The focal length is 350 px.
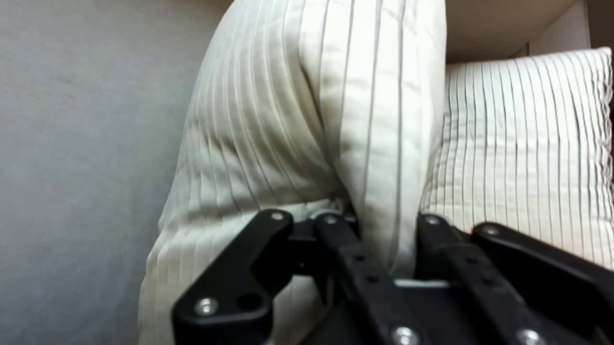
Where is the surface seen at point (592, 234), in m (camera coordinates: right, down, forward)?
(0.362, 0.080, 0.451)

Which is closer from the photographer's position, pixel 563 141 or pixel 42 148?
pixel 42 148

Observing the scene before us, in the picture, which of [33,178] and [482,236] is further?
[33,178]

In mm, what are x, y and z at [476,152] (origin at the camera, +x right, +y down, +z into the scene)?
(256, -31, 541)

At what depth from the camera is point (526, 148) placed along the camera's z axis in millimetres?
513

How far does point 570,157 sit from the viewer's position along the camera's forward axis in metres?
0.50

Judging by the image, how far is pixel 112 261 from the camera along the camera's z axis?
1.218ft

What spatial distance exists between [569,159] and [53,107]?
2.157 ft

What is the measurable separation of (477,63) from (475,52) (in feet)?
0.25

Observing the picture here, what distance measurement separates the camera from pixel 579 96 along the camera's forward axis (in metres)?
0.55

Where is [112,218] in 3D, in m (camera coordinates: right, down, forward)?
(-0.214, 0.050, 0.382)

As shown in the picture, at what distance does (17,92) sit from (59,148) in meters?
0.07

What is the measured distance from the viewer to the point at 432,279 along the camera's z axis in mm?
115

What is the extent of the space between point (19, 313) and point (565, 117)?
710 mm

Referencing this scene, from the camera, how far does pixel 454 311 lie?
0.09 meters

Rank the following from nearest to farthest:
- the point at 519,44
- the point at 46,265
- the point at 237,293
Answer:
the point at 237,293 < the point at 46,265 < the point at 519,44

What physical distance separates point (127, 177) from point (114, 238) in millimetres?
69

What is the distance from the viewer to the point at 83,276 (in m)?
0.35

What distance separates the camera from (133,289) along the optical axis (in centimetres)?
37.4

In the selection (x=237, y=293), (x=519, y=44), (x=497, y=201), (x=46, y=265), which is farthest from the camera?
(x=519, y=44)

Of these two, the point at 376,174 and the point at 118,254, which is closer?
the point at 376,174

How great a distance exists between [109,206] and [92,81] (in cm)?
14.9

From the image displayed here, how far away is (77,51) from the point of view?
40.8 cm
